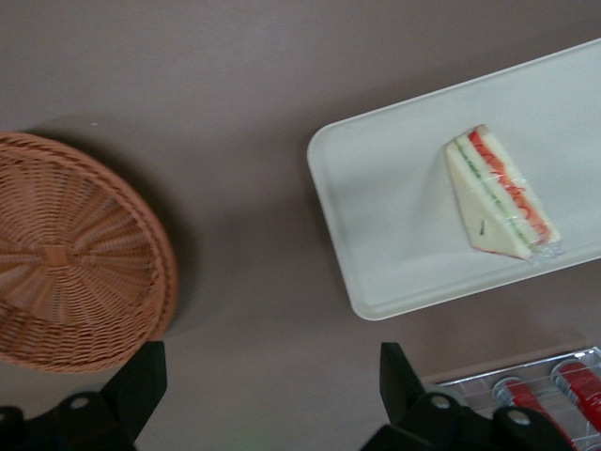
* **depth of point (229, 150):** 40.2 centimeters
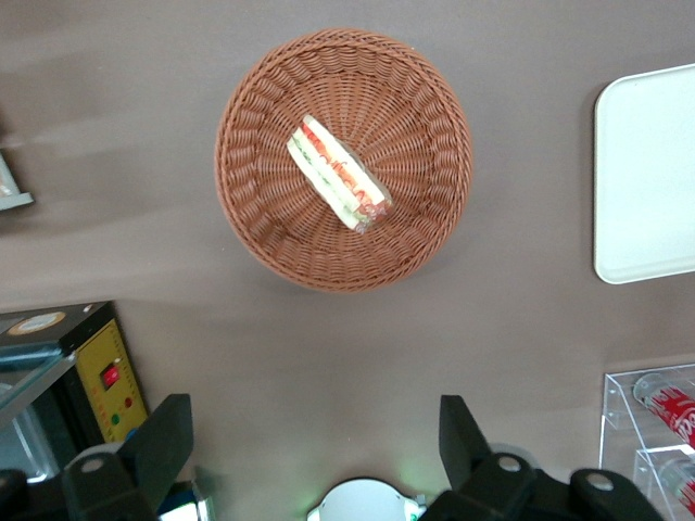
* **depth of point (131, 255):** 56.6 centimeters
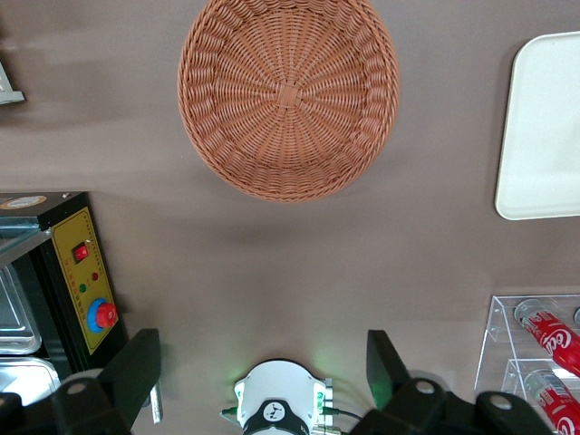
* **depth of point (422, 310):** 64.7 centimeters
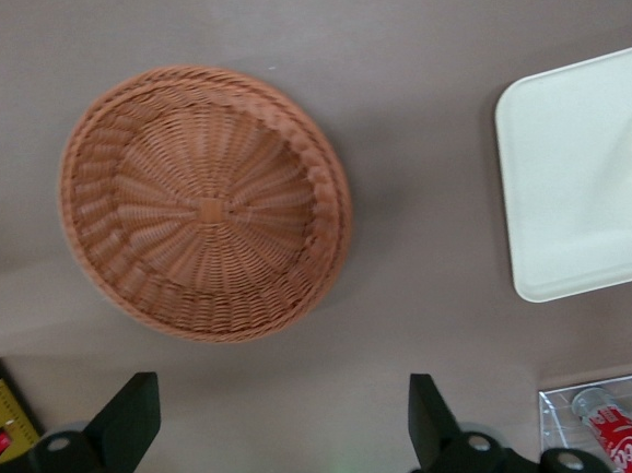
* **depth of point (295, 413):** 59.1 centimeters
